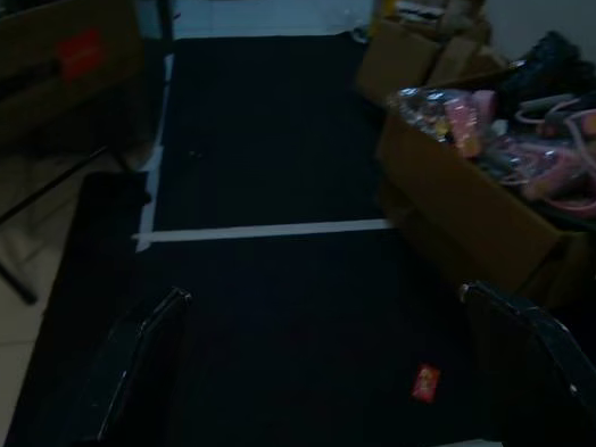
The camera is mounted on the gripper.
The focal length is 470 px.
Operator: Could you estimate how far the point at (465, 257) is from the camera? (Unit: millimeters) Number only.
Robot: 1019
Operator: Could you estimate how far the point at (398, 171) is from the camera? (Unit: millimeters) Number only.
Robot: 1119
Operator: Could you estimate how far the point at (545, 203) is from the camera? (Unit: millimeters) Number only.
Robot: 853
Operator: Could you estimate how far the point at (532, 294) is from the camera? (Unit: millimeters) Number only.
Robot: 900
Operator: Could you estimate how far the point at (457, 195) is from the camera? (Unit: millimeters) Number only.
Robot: 969
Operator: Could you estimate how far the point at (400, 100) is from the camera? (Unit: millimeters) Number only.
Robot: 1039
